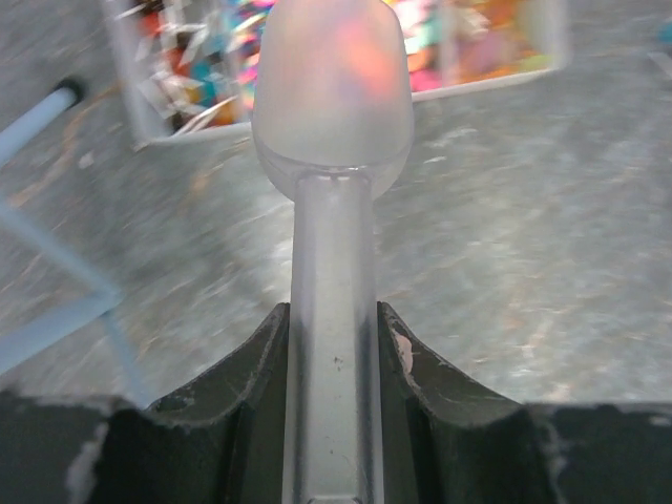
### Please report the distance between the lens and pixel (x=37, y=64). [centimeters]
It's roughly 36 centimeters from the lens.

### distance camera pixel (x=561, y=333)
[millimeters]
About 383 millimeters from the camera.

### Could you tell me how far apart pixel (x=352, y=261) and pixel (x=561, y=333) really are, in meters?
I get 0.32 meters.

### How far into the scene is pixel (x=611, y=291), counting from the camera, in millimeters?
Estimated at 373 millimeters.

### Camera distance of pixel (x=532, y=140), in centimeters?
Its depth is about 35 centimeters.

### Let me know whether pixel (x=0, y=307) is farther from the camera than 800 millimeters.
no

